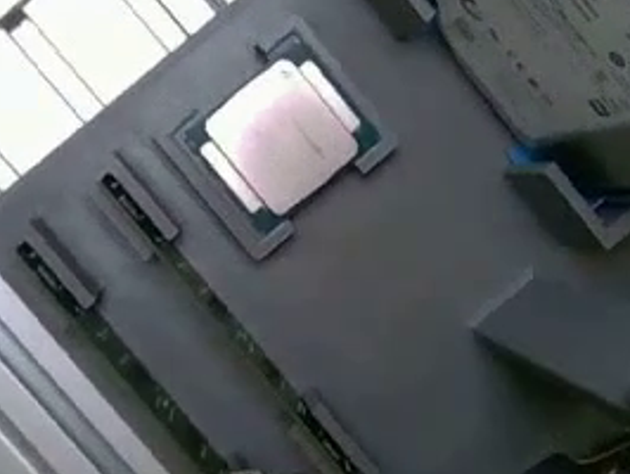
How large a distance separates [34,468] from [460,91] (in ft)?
0.67

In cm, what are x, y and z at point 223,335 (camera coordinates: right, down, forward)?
(-3.3, 3.5, 33.1)

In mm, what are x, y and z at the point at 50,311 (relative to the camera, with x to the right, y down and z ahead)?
(-94, 27, 324)

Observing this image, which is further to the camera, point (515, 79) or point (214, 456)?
point (214, 456)

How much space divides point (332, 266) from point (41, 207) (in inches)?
4.14

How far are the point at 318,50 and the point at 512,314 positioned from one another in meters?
0.11

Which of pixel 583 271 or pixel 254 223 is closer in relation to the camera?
pixel 254 223

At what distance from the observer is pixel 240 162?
0.32m

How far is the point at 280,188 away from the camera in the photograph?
0.32m

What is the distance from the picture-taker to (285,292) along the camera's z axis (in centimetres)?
33.3

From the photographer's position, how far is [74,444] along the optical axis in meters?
0.33

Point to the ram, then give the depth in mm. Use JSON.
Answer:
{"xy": [195, 342], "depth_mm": 329}

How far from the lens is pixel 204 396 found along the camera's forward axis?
0.33 m

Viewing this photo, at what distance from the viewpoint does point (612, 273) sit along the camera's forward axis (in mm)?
351

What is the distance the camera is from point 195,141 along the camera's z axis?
0.32 m

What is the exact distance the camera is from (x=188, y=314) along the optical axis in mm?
329

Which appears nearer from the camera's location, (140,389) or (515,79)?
(515,79)

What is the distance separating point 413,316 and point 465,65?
0.09 meters
